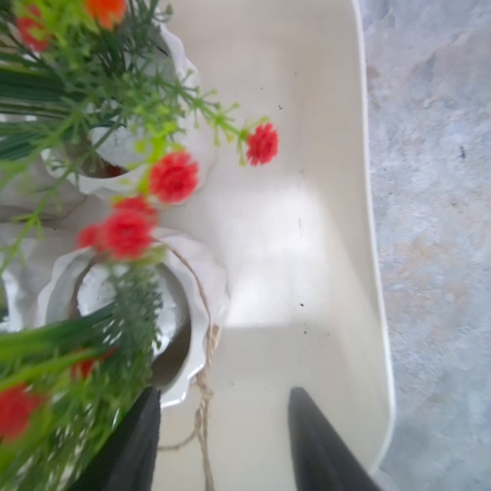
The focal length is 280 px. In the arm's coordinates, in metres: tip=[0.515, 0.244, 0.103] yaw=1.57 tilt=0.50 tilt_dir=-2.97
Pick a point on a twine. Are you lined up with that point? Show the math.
Twine: at (199, 433)
Where the gripper would land: (241, 331)
Error right in the picture ≈ -0.027 m
Error up in the picture ≈ -0.065 m
Picture right, in the arm's axes = (cos(yaw), sin(yaw)) = (cos(1.57), sin(1.57)) = (0.001, 1.000)
Picture up, in the arm's axes = (-sin(yaw), cos(yaw)) = (-1.000, 0.001)
Move = error right × picture right + error up × picture up = -0.027 × (0.001, 1.000) + (-0.065) × (-1.000, 0.001) = (0.065, -0.027) m
Target = tip + move = (0.515, 0.244) + (0.065, -0.027) = (0.580, 0.217) m
Distance to move = √(0.065² + (-0.027)²) = 0.070 m
Lined up (within 0.02 m)? 0.070 ≥ 0.02, so no
